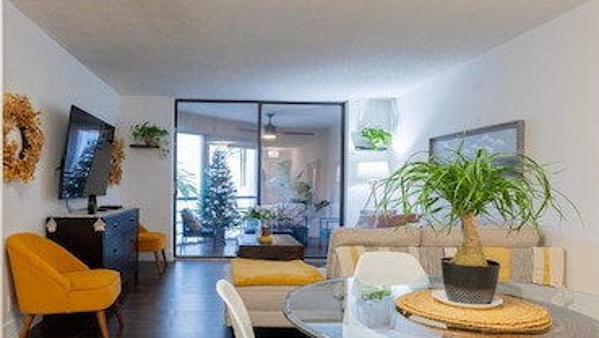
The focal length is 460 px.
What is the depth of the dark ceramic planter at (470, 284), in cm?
156.3
